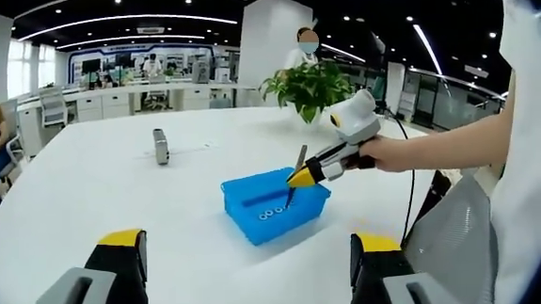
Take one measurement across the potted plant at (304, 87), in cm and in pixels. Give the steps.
Physical size ≈ 21.8 cm
Endpoints: (289, 68), (322, 110)
Apparent size = √((322 - 289)² + (110 - 68)²) = 53 px
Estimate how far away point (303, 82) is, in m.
0.731
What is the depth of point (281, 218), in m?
0.270
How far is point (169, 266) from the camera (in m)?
0.211
